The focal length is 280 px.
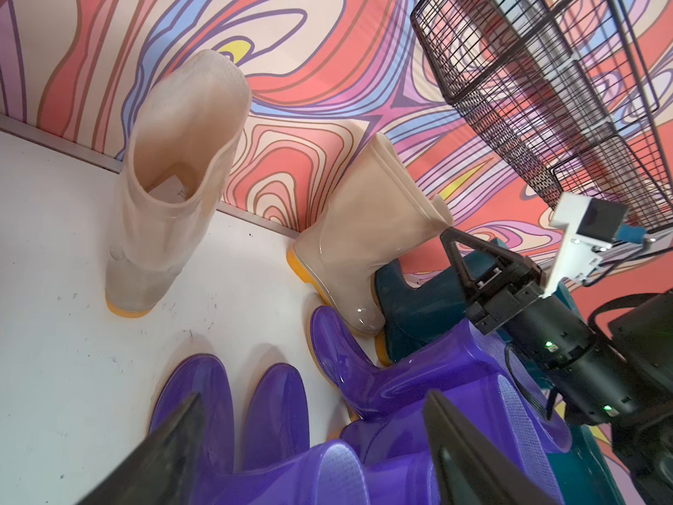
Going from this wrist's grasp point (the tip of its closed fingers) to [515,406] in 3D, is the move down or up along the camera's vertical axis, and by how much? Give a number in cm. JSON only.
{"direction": "down", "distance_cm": 8.9}

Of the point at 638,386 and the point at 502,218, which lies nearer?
the point at 638,386

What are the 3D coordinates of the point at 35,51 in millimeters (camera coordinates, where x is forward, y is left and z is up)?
(297, 351, 219)

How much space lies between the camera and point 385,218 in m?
0.402

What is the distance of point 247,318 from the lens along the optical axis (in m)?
0.434

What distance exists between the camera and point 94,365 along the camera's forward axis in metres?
0.292

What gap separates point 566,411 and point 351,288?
306 millimetres

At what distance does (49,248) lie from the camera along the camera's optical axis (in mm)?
308

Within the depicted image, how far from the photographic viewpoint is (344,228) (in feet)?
1.456

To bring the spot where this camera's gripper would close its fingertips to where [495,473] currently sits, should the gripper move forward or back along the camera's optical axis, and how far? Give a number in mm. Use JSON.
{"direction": "back", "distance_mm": 30}

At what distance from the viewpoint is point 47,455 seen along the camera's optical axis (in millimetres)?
246

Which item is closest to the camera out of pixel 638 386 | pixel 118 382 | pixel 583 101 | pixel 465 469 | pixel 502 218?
pixel 465 469

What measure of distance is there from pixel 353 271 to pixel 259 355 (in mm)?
197

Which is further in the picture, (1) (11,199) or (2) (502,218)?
(2) (502,218)

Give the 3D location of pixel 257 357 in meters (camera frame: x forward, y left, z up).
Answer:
(0.418, 0.120, -0.148)

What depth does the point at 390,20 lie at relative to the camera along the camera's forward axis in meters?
0.335

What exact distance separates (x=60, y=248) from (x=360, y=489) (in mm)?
403

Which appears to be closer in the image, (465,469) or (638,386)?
(465,469)

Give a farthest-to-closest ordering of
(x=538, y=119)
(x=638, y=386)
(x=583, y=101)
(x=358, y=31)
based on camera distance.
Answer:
(x=538, y=119) > (x=583, y=101) > (x=358, y=31) > (x=638, y=386)

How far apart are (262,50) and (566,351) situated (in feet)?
1.443

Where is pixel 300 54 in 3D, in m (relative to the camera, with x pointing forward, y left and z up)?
(0.347, 0.046, 0.233)

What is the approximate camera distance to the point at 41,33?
11.21 inches

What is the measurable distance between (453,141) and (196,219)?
17.44 inches

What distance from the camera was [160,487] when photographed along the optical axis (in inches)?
2.68

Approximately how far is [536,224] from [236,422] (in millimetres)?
727

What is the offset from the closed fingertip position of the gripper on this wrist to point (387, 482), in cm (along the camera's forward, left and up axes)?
(11.0, -4.3, -10.3)

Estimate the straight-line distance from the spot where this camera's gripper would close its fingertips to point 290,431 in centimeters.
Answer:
30.6
